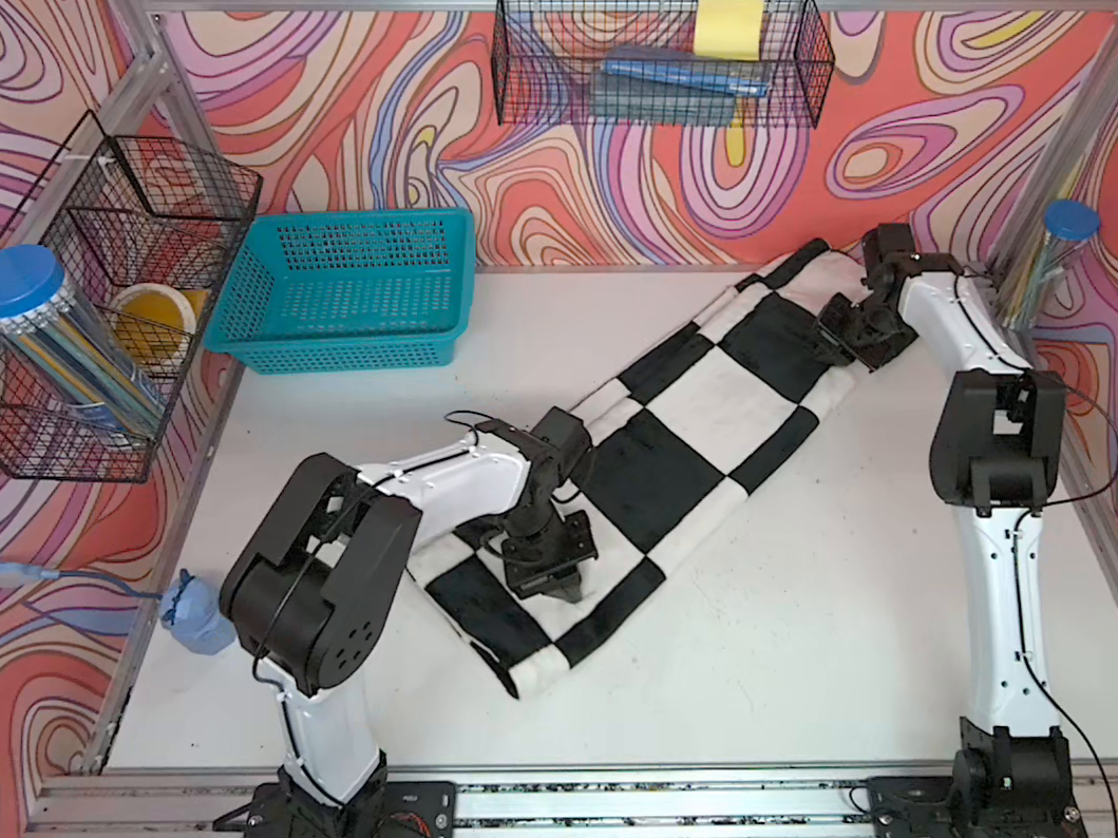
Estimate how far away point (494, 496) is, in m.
0.65
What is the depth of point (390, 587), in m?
0.51
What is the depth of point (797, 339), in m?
1.11
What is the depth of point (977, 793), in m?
0.67
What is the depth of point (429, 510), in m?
0.55
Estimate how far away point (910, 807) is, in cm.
74.6
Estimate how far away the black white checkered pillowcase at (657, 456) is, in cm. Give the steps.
True size: about 23.0 cm
Edges: (605, 390), (709, 522)
Apparent size = sqrt((709 - 605)^2 + (522 - 390)^2) = 168 px
Focal length: about 770 px
Distance = focal length * true size / apparent size = 770 * 23.0 / 168 = 105.4 cm
